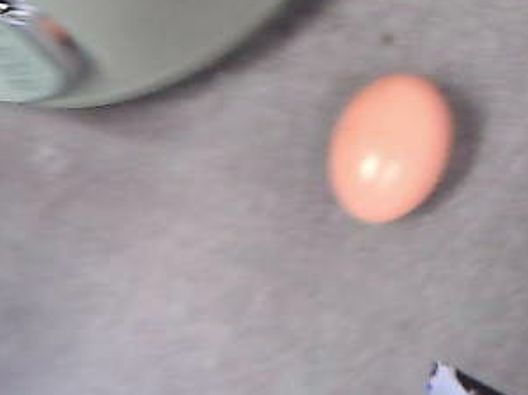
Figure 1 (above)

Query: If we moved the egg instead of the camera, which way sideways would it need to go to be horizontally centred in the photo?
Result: Left
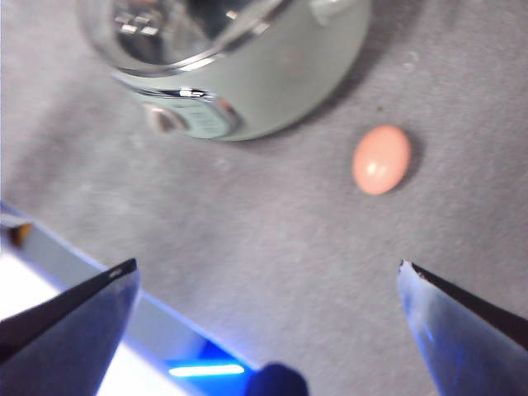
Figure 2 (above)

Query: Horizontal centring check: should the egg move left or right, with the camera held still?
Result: Left
